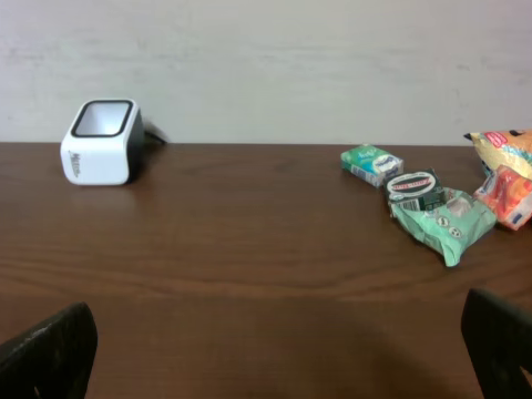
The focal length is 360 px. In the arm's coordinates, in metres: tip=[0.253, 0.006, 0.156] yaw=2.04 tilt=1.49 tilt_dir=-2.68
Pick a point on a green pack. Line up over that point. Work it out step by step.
Green pack: pixel (372, 165)
Going straight down, the gripper lands: below the picture
Offset right in the picture: about 0.141 m
Offset up in the picture: about 0.396 m
Picture right, in the arm's axes = (cos(yaw), sin(yaw)) = (cos(2.04), sin(2.04)) = (-0.452, 0.892)
Picture up, in the arm's axes = (-sin(yaw), cos(yaw)) = (-0.892, -0.452)
Move = offset right * picture right + offset up * picture up = 0.141 * (-0.452, 0.892) + 0.396 * (-0.892, -0.452) = (-0.417, -0.053) m
Target = tip + move = (0.253, 0.006) + (-0.417, -0.053) = (-0.164, -0.047) m
Distance to move = sqrt((-0.417)^2 + (-0.053)^2) = 0.420 m
Already lined up (within 0.02 m)? 0.420 >= 0.02, so no
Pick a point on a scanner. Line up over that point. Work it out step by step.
Scanner: pixel (102, 142)
Going straight down, the gripper lands: below the picture
Offset right in the picture: about -0.216 m
Offset up in the picture: about 0.367 m
Picture right, in the arm's axes = (cos(yaw), sin(yaw)) = (cos(2.04), sin(2.04)) = (-0.452, 0.892)
Picture up, in the arm's axes = (-sin(yaw), cos(yaw)) = (-0.892, -0.452)
Move = offset right * picture right + offset up * picture up = -0.216 * (-0.452, 0.892) + 0.367 * (-0.892, -0.452) = (-0.230, -0.359) m
Target = tip + move = (0.253, 0.006) + (-0.230, -0.359) = (0.023, -0.353) m
Distance to move = sqrt((-0.230)^2 + (-0.359)^2) = 0.426 m
Already lined up (within 0.02 m)? 0.426 >= 0.02, so no
